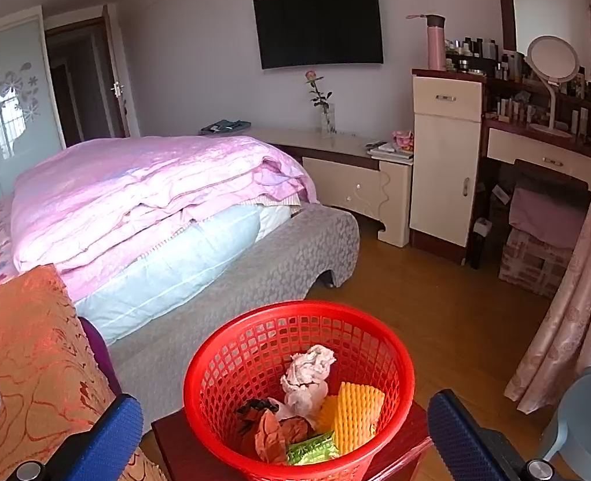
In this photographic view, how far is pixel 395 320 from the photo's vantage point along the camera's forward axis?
114.8 centimetres

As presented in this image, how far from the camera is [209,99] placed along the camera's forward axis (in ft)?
9.347

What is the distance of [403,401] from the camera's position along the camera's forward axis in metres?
0.256

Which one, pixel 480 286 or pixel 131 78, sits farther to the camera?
pixel 131 78

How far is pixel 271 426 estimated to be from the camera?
288mm

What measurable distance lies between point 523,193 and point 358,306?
32.24 inches

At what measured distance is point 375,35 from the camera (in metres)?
1.605

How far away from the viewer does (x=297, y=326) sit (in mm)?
389

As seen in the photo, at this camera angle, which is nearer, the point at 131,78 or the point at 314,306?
the point at 314,306

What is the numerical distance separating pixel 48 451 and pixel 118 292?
0.651 metres

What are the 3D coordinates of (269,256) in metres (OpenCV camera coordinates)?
(-0.076, 0.046, 1.041)

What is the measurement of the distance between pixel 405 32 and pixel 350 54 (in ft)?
1.130

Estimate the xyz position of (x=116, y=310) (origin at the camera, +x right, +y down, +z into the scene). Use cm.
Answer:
(-43.4, 15.8, 77.5)

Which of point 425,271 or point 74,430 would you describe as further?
point 425,271

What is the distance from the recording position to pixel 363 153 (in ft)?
5.303

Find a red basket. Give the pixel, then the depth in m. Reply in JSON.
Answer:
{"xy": [231, 375], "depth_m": 0.362}

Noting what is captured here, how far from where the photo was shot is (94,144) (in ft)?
6.014

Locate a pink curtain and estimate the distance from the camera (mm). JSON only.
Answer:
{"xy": [572, 317], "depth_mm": 559}

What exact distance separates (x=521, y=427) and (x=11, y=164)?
163.57 inches
